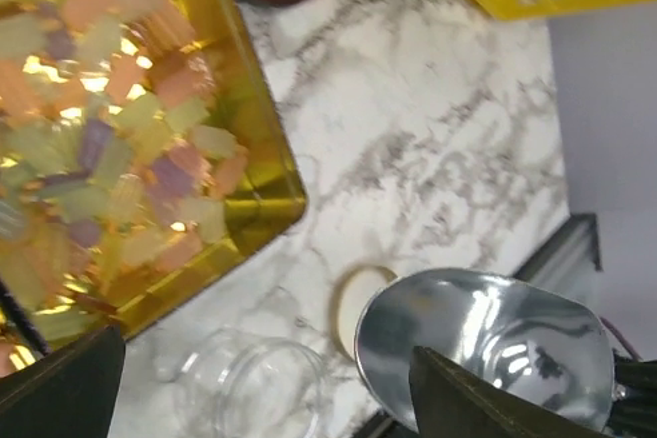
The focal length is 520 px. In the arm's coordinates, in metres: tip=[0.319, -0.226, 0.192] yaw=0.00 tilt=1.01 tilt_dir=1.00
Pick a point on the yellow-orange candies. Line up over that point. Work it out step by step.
Yellow-orange candies: at (80, 127)
Where the gripper would land: (72, 310)
Gap right in the image ≈ 0.006 m
Gap up in the image ≈ 0.093 m
Image right, in the arm's axes = (cos(yaw), sin(yaw)) = (cos(0.00), sin(0.00)) = (1.000, 0.000)
Image up, in the arm's axes = (-sin(yaw), cos(yaw)) = (0.000, 1.000)
Move = gap right × image right + gap up × image up = 0.006 × (1.000, 0.000) + 0.093 × (0.000, 1.000) = (0.006, 0.093) m
Goal = tip + move = (0.319, -0.226) + (0.006, 0.093) = (0.325, -0.133) m
Distance to move = √(0.006² + 0.093²) = 0.093 m
Lined up to begin with (within 0.02 m)? 0.093 ≥ 0.02, so no
